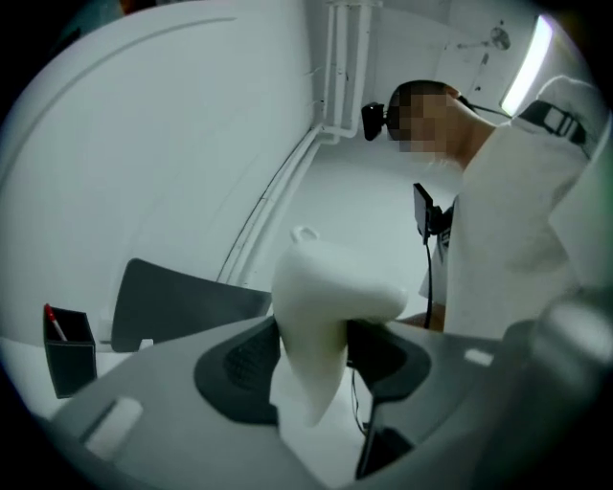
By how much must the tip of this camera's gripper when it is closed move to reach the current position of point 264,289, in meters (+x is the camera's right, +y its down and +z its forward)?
(-0.324, 0.273, 0.896)

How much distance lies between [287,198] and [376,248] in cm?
86.2

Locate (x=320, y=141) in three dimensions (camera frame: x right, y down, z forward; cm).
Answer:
(15.5, -130.4, 157.3)

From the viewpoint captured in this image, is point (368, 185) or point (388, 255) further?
point (368, 185)

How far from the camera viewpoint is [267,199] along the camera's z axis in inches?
38.05

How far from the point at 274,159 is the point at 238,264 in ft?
2.691

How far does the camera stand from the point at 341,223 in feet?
3.819

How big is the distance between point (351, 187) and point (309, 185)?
405 millimetres

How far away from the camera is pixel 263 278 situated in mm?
1041

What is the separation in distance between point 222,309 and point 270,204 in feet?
2.383

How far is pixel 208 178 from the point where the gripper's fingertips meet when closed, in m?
0.712

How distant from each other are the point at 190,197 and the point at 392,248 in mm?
1286

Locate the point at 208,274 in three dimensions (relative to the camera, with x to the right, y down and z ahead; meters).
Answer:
(-0.561, 0.164, 0.711)

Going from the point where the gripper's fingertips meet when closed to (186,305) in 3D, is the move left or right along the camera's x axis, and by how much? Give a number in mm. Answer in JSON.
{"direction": "left", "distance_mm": 354}

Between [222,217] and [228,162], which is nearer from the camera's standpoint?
[228,162]

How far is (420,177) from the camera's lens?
131.7cm

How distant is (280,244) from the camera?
44.76 inches

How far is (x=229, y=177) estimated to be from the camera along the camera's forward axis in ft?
2.171

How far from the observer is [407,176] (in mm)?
1325

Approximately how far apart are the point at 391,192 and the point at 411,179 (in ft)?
1.293

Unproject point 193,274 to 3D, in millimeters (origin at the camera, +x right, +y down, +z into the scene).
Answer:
(-577, 148, 612)

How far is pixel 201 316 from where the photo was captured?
381mm

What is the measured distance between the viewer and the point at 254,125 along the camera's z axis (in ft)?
2.179

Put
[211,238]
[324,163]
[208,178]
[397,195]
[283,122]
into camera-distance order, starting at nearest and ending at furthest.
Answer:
[208,178]
[211,238]
[283,122]
[397,195]
[324,163]

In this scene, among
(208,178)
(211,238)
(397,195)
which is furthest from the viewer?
(397,195)

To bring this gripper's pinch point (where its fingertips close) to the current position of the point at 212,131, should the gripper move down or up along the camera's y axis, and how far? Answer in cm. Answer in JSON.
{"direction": "up", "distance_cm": 52.5}

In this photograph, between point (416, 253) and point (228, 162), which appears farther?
point (416, 253)
